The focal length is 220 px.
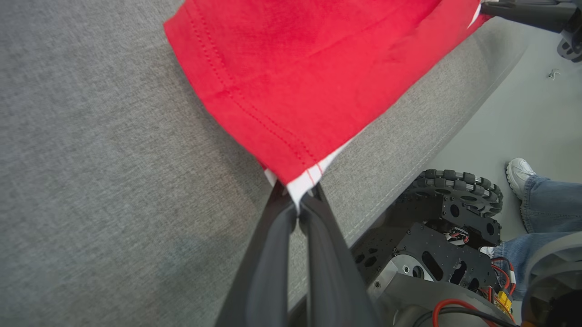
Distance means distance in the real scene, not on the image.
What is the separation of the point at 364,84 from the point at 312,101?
47 mm

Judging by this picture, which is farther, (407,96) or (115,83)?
(407,96)

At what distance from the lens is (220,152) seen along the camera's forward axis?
114 mm

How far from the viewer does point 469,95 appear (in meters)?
0.225

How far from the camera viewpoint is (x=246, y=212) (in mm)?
115

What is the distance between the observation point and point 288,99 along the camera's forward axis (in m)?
0.135

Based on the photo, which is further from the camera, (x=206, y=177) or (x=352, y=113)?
(x=352, y=113)

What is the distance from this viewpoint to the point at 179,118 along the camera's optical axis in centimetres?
10.8

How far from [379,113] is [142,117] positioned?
147 mm

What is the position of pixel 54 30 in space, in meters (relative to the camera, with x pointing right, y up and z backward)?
(-0.111, 0.060, -0.095)

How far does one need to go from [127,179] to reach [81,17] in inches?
3.31

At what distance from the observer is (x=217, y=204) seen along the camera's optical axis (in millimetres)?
110

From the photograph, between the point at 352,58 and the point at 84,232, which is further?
the point at 352,58

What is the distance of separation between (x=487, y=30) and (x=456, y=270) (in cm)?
37.5

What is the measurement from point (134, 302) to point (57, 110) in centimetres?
8.9

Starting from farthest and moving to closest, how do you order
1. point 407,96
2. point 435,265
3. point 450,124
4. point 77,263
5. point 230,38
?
point 435,265
point 450,124
point 407,96
point 230,38
point 77,263

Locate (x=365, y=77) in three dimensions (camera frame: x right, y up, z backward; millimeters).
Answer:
(55, 59, -160)

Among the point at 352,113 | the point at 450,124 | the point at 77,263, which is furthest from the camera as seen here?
the point at 450,124

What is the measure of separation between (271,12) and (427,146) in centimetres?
16.7

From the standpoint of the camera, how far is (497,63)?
0.843ft

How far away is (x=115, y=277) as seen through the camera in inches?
3.49

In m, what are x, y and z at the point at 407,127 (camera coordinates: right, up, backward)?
(0.094, 0.024, -0.175)

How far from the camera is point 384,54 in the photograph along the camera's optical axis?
17.2 centimetres
